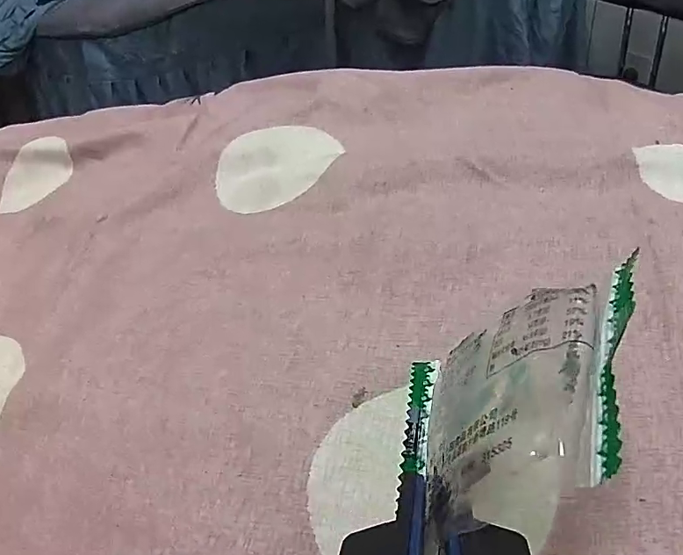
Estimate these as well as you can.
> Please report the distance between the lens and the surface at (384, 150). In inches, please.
9.9 inches
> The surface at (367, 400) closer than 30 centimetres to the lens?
yes
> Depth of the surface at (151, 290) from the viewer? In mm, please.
217 millimetres
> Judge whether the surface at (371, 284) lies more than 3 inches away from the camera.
yes
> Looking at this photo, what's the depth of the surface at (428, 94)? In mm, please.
284 millimetres
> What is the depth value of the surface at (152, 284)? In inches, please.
8.7 inches
